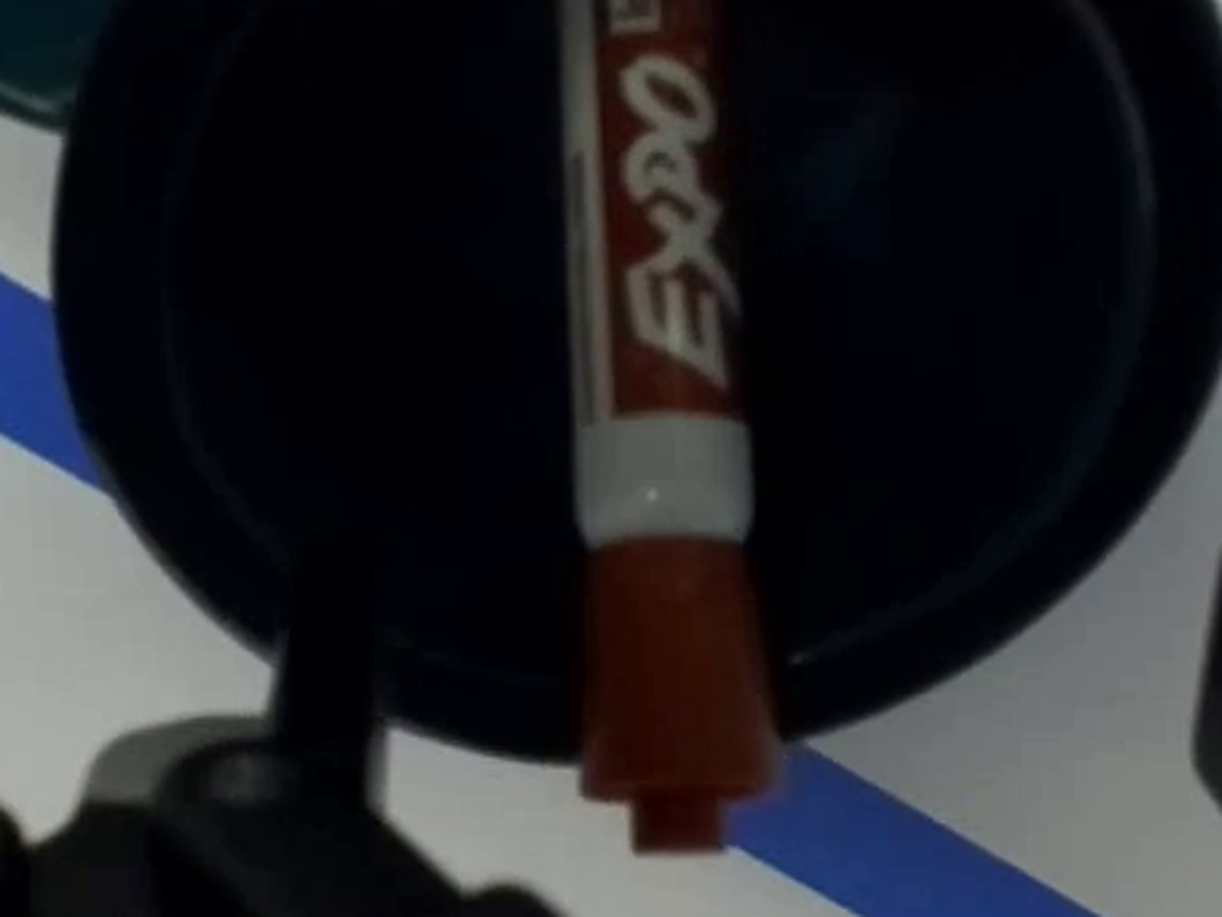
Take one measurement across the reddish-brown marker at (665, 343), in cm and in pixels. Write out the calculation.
Real size ~ 1.5 cm
Edge pixels: (575, 346), (739, 341)
Apparent size = sqrt((739 - 575)**2 + (346 - 341)**2) = 164 px
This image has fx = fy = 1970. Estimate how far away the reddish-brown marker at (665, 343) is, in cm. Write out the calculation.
Depth = focal length * real size / apparent size = 1970 * 1.5 / 164 = 18.0 cm
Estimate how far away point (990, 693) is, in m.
0.303
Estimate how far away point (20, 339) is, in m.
0.276
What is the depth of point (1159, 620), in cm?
29.5
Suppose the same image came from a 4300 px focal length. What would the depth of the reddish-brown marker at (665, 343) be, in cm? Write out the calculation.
Depth = focal length * real size / apparent size = 4300 * 1.5 / 164 = 39.3 cm
